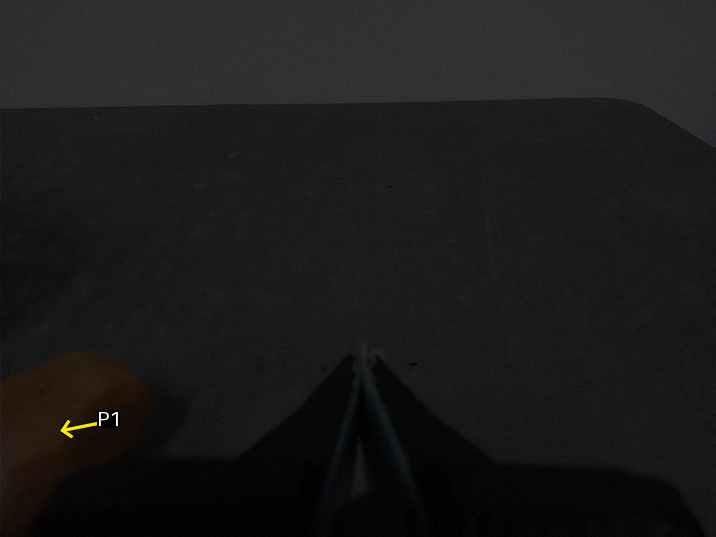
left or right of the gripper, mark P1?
left

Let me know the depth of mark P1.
19.8 centimetres

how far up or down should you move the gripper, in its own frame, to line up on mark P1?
down: 5.9 centimetres

